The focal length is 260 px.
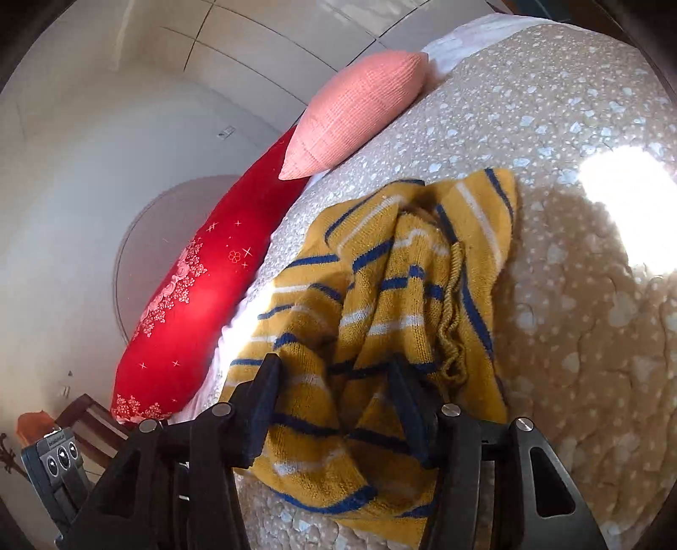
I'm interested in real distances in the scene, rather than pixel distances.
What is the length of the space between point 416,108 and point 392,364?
1.528ft

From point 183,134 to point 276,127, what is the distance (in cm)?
90.5

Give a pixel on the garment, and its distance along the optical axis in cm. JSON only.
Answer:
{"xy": [381, 305], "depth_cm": 11.6}

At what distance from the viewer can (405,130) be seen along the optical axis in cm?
34.0

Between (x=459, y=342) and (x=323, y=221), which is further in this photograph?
(x=323, y=221)

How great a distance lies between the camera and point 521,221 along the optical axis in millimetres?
125

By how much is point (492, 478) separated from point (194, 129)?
2383 mm

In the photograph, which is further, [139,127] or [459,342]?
[139,127]

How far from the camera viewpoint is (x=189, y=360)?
0.604 m

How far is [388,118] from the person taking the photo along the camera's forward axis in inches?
16.55

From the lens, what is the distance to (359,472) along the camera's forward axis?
0.084m

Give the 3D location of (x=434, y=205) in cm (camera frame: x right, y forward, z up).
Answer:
(6.5, 15.3, 5.6)

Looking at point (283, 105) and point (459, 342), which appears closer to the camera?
point (459, 342)

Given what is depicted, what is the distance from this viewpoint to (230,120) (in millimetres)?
1809

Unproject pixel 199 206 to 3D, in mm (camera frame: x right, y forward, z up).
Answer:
(-895, 1510, 570)

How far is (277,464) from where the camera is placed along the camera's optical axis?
0.091 m

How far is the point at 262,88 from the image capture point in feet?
5.552

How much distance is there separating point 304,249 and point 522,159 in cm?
19.0
